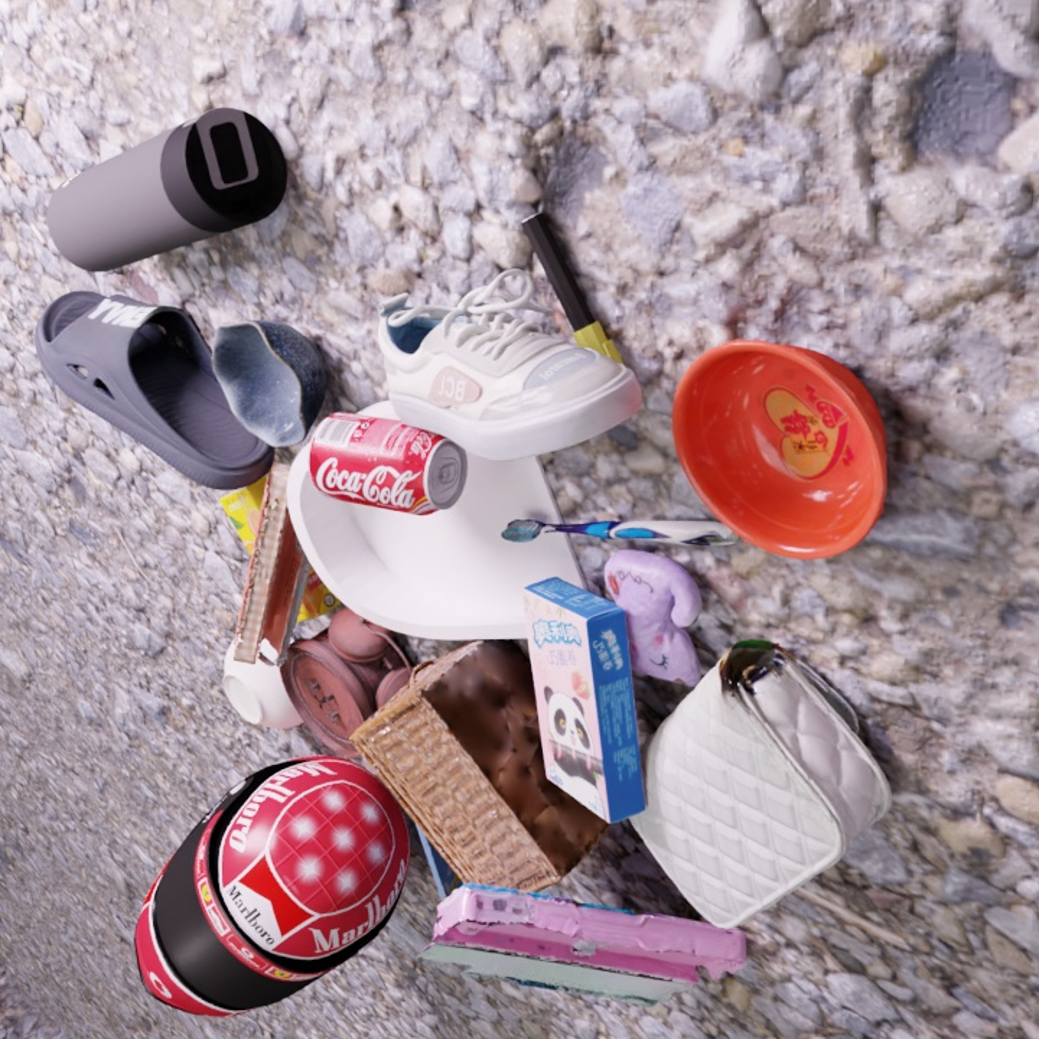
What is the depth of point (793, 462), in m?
0.697
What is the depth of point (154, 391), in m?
1.102
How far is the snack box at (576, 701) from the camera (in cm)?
92.1
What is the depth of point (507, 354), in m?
0.774
